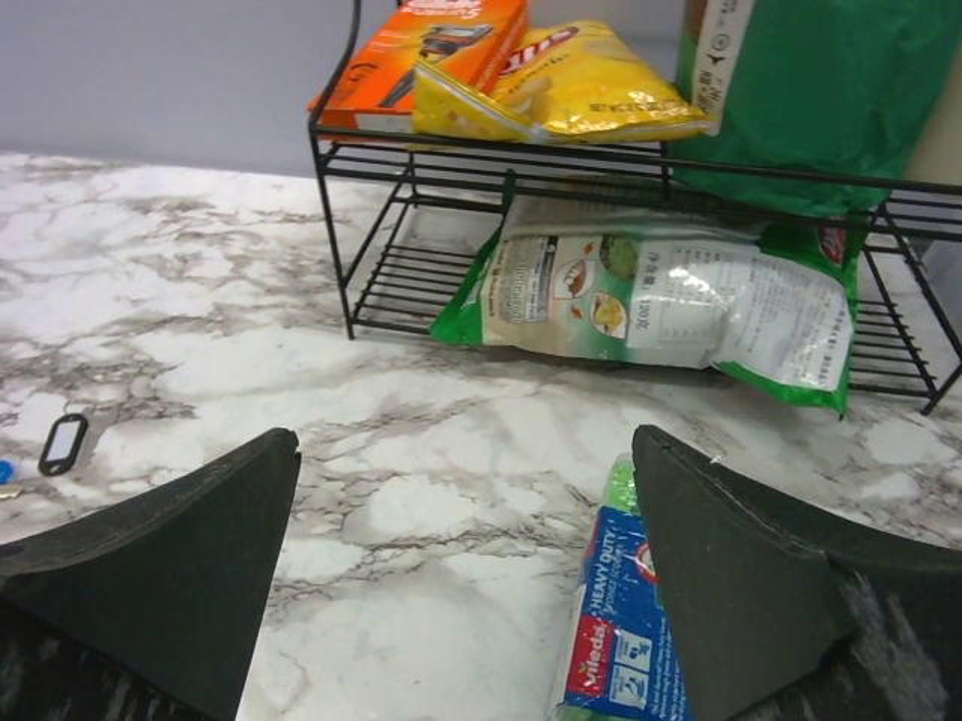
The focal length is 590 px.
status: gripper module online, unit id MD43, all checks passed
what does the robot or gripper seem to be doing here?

it looks like it's reaching for a packet on the marble-look surface, maybe to put it on the wire rack.

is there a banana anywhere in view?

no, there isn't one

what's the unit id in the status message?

it's MD43

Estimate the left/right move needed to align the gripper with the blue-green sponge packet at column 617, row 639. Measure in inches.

right by 2.3 inches

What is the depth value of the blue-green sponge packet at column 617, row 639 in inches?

about 9.3 inches

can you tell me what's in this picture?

a dark two-fingered gripper is over a marble-patterned surface with a blue and green vileda sponge packet, near a black wire rack holding an orange box, a yellow chip bag and some green packages.

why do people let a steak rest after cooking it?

resting helps the meat hold on to its juices when you cut it.

